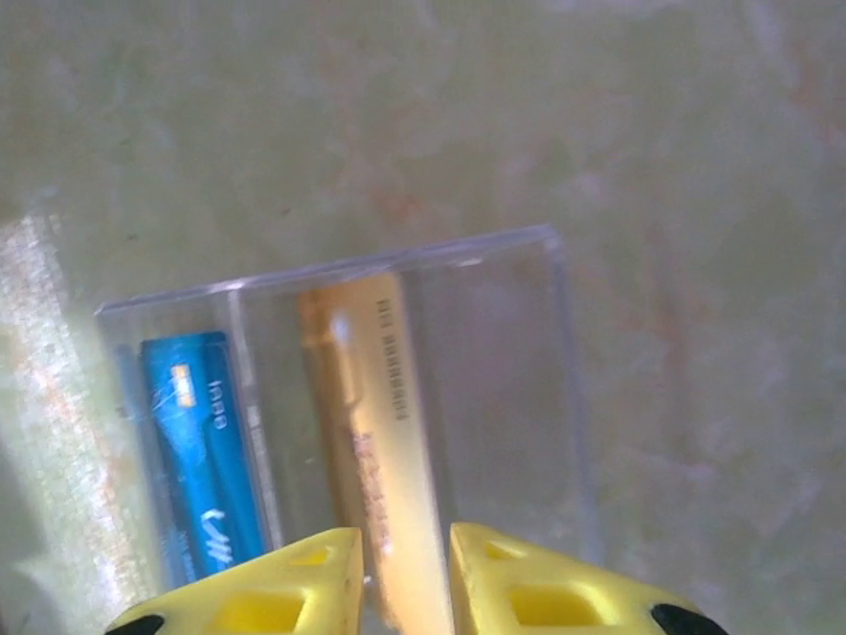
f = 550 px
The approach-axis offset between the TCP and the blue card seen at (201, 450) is 4.4 cm.
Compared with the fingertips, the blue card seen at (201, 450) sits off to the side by 5.1 cm left.
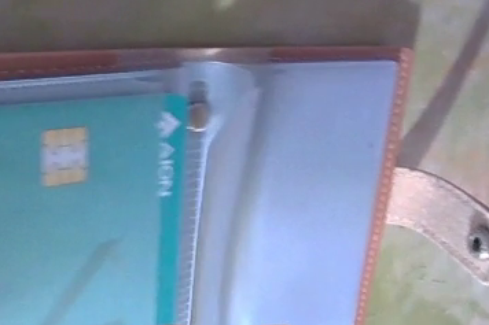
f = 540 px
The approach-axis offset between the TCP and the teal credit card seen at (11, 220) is 0.8 cm.
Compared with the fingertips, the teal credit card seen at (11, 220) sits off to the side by 3.8 cm left.
